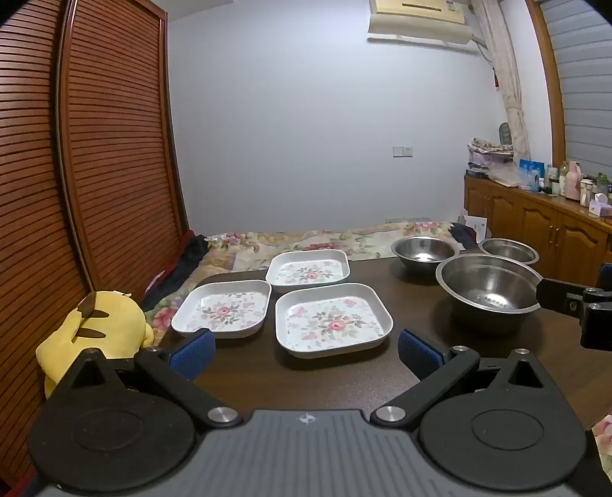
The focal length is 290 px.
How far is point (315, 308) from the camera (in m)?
0.410
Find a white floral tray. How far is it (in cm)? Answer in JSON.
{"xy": [321, 321], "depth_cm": 37.6}
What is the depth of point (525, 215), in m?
1.328
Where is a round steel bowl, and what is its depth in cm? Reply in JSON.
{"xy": [492, 290], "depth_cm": 37.1}
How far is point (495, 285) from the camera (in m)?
0.368
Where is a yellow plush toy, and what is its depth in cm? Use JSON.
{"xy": [107, 321], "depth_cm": 56.1}
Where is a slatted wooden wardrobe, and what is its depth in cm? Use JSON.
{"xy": [92, 211], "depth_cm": 67.4}
